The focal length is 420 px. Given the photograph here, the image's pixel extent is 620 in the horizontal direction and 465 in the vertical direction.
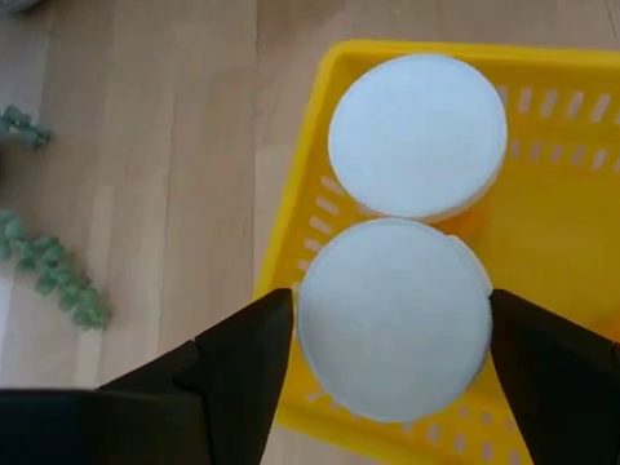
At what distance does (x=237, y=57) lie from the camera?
216 millimetres

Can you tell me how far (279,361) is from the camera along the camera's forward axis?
9.6 cm

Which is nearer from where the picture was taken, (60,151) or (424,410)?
(424,410)

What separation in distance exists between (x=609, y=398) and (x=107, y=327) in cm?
19.9

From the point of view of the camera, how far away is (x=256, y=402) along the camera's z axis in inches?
3.25

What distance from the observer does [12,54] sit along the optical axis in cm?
28.2

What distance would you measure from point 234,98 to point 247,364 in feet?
0.528

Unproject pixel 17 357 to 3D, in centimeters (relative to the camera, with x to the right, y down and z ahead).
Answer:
(-14.0, 6.0, 21.6)

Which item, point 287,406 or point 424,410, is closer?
point 424,410

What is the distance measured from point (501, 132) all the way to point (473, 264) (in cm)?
3.0

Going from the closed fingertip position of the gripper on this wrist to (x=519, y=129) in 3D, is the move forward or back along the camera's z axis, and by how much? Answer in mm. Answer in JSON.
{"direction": "forward", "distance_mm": 23}

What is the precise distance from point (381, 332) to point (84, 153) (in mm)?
211

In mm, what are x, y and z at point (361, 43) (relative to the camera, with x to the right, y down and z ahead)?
(15, -55, 122)

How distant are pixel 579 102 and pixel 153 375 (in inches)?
4.92

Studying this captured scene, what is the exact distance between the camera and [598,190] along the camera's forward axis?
0.451ft

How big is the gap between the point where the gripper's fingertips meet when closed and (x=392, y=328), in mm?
21

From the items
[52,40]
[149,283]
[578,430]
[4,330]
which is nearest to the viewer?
[578,430]

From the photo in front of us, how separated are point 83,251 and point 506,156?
0.659 feet

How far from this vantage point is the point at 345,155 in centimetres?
10.2

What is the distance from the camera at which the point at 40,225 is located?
0.769ft

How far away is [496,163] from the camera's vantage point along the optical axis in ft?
0.289

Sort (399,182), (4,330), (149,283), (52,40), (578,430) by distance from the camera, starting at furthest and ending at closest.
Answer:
(52,40), (4,330), (149,283), (399,182), (578,430)

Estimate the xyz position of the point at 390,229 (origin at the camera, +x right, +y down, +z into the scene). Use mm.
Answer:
(18, -1, 91)

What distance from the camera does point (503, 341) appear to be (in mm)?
95

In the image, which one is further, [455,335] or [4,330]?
[4,330]

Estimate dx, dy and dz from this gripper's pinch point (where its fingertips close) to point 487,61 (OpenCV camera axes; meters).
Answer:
(0.027, -0.067, 0.002)

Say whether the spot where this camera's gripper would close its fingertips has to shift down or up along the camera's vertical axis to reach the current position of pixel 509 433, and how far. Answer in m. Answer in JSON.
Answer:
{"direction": "down", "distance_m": 0.046}
